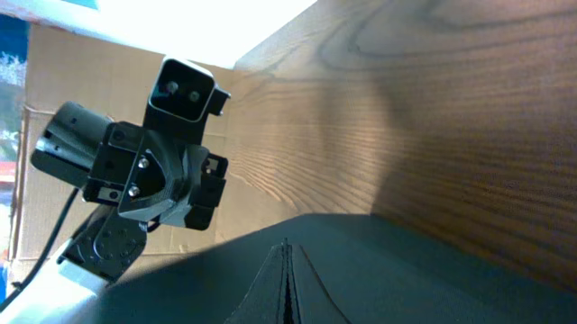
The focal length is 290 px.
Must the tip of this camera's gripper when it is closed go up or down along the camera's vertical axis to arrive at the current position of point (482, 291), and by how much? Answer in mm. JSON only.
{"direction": "down", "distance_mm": 43}

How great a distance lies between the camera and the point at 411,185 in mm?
279

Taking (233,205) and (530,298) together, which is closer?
(530,298)

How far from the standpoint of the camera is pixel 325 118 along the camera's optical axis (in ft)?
1.38

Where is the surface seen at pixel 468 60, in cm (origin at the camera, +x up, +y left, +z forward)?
(8.2, -14.9, 23.7)

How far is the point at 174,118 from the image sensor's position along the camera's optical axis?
235 mm

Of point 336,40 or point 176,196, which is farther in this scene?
point 336,40

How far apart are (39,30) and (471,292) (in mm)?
958

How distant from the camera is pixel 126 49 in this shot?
0.78m

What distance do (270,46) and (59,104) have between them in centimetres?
54.6

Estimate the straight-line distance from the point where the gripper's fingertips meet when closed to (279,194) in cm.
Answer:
44.7

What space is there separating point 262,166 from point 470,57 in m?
0.45

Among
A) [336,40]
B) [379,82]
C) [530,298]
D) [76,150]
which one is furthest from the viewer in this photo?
[336,40]

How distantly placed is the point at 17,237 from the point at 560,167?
987 millimetres

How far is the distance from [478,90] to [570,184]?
9.0cm

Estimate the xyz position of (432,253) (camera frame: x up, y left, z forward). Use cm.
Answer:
(-7.3, -11.5, 22.8)

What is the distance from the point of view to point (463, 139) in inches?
9.27

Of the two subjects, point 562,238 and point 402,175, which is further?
point 402,175

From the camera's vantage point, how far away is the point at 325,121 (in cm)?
42.0

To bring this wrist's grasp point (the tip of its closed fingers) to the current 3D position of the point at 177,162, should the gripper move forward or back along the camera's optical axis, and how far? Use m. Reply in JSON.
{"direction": "forward", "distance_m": 0.097}

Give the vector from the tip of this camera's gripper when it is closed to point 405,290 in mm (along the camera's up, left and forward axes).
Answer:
(-42, -71, 78)

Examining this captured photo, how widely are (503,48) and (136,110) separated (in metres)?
0.81

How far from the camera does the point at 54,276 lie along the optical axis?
26.4cm

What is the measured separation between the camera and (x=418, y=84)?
279 mm

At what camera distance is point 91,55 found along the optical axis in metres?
0.74

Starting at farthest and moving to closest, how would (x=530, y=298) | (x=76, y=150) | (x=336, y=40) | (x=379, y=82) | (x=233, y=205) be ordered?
(x=233, y=205) > (x=336, y=40) > (x=379, y=82) > (x=76, y=150) > (x=530, y=298)

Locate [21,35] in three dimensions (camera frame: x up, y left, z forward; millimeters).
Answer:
(293, 619, 680)
